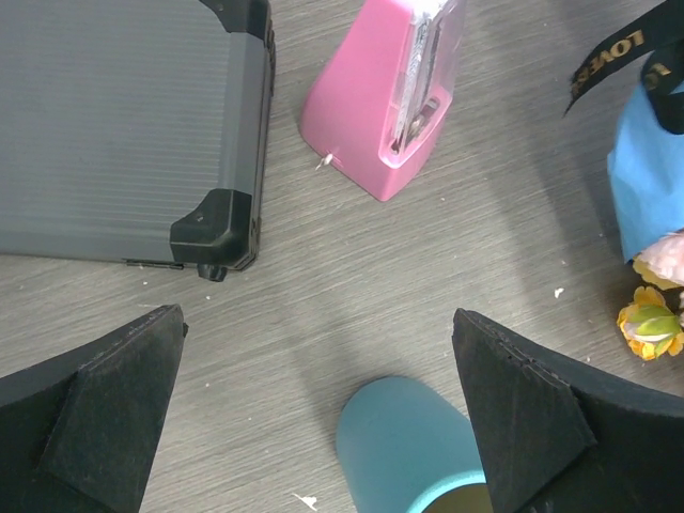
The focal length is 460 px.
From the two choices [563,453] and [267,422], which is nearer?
[563,453]

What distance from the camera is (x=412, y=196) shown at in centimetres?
42.0

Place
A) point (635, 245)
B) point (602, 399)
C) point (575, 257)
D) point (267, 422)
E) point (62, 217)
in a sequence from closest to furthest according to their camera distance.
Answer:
point (602, 399), point (62, 217), point (635, 245), point (267, 422), point (575, 257)

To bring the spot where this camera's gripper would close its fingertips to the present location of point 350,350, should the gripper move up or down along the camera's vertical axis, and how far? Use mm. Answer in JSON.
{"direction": "down", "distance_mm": 61}

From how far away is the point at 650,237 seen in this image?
1.065 ft

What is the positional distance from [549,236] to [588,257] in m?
0.039

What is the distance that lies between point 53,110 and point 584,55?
0.465 m

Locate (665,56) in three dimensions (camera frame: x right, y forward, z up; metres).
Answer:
(0.182, 0.264, 0.113)

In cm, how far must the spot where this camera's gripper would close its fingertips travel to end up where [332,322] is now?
25.3

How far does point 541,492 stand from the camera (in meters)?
0.090

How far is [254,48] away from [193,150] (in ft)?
0.280

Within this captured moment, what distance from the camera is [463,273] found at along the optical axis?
0.414 meters

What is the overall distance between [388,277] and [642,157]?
20.5 cm

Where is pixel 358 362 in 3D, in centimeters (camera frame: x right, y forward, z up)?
(1.4, 39.6, -9.1)

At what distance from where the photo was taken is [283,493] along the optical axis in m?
0.377

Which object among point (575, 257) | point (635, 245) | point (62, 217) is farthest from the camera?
point (575, 257)

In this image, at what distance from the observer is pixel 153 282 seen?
0.392m

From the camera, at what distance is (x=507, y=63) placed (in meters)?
0.446

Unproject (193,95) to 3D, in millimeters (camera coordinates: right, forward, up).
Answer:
(-102, 312, 110)

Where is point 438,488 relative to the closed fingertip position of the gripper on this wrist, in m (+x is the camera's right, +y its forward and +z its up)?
(0.046, 0.031, -0.072)

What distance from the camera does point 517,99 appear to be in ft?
1.448

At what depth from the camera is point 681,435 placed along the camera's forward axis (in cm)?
5.6

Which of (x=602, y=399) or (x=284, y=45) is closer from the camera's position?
(x=602, y=399)

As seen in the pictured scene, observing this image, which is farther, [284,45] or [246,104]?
[284,45]

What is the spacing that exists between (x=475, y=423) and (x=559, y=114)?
40.0cm

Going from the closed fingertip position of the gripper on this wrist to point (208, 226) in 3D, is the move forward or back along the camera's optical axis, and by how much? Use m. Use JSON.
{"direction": "forward", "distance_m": 0.153}

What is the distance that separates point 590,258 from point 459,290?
12.6cm
